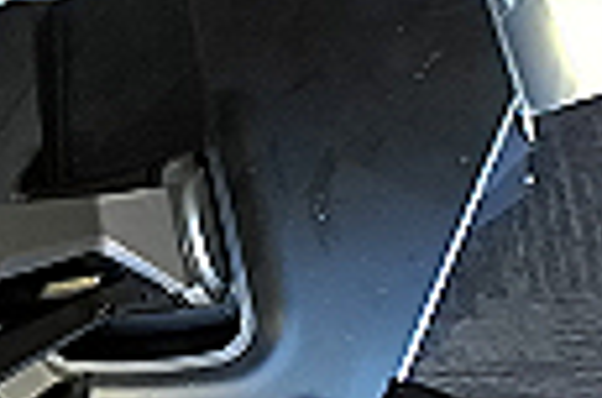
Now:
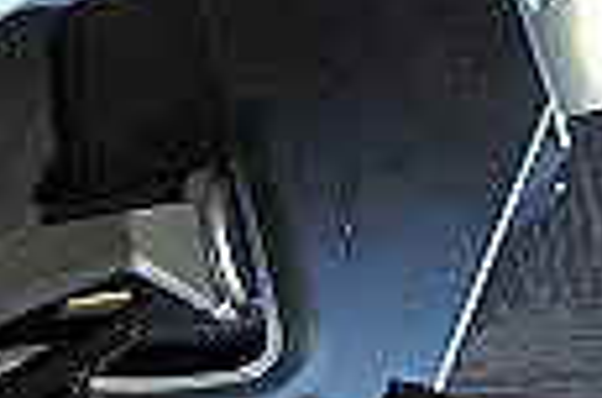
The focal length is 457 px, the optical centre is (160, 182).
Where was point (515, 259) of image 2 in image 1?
[494, 252]
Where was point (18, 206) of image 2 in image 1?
[4, 195]
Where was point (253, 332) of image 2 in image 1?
[229, 318]
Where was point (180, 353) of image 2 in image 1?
[159, 339]
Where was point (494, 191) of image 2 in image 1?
[460, 184]
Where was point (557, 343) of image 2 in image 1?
[535, 335]
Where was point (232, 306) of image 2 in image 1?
[206, 291]
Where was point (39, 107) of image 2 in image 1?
[25, 97]
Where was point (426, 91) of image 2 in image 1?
[399, 84]
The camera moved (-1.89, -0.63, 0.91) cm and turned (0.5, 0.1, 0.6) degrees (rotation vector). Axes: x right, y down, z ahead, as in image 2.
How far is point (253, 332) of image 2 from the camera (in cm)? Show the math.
Match in image 1: (229, 318)
Lens distortion: small
With the camera's turn undone = (229, 318) rotated by (-0.5, -0.1, -0.6) degrees = (230, 322)
Parallax in x = 230 - 253 = -23 px
Pixels from centre = 230 - 160 = 70 px
Depth = (focal length · move right - pixels from centre · move ahead) / parallax = (457 · (-1.89) - 70 · 0.91) / (-23) = (-863.73 - 63.7) / (-23) = -927.43 / (-23) = 40.3 cm
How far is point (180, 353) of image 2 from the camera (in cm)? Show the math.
Match in image 1: (159, 339)
Lens distortion: small
With the camera's turn undone = (159, 339) rotated by (-0.5, -0.1, -0.6) degrees = (160, 343)
Parallax in x = 160 - 180 = -20 px
Pixels from centre = 160 - 160 = 0 px
Depth = (focal length · move right - pixels from centre · move ahead) / parallax = (457 · (-1.89) - 0 · 0.91) / (-20) = (-863.73 - 0) / (-20) = -863.73 / (-20) = 43.2 cm
